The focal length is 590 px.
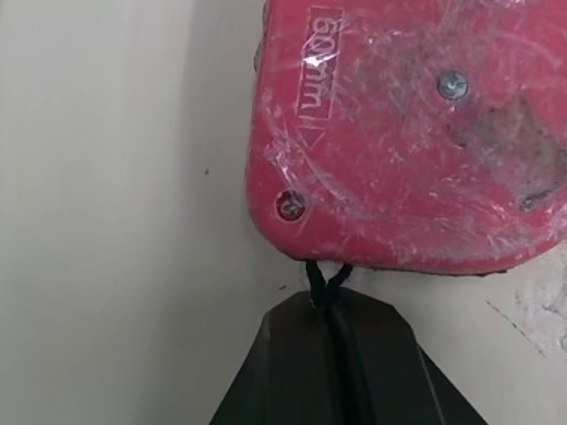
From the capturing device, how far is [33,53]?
107 millimetres

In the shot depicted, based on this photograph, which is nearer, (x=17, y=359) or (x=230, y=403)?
(x=230, y=403)

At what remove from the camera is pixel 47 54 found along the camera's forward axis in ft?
0.351

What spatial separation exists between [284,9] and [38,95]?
0.050m

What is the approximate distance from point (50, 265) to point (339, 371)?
0.188 ft

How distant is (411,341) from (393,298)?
2.7cm

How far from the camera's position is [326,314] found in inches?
3.17

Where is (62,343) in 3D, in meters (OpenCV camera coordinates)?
(-0.038, 0.022, 0.100)

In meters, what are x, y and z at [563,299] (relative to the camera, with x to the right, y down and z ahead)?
(0.046, 0.014, 0.098)

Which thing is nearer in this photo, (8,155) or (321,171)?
(321,171)

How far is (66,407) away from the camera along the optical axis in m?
0.099

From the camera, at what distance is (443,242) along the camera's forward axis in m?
0.084

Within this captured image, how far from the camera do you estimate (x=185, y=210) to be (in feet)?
0.334

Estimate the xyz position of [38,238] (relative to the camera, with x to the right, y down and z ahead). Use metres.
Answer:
(-0.043, 0.004, 0.103)

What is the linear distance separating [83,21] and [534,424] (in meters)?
0.104

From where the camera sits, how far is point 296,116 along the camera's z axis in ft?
0.275

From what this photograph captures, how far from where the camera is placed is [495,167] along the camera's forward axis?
0.084 metres

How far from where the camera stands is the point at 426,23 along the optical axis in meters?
0.086

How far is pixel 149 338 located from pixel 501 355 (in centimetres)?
5.9

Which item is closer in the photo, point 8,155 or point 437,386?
point 437,386
